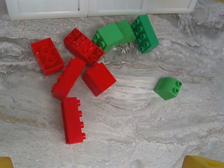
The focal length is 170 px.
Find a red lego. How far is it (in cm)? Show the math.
Position in the image: (98, 80)
Opposite edges: (90, 67), (106, 89)
Size in pixels = √((106 − 90)² + (89 − 67)²) = 27 px
True size ≈ 4.2 cm
Distance from the camera = focal length × true size ÷ size in pixels = 170 × 4.2 ÷ 27 = 26.4 cm
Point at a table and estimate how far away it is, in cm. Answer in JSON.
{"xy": [6, 128], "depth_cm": 23.4}
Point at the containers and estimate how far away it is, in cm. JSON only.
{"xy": [84, 8], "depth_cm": 27.3}
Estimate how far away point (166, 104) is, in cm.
32.2
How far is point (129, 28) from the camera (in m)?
0.30
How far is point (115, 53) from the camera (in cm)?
31.4
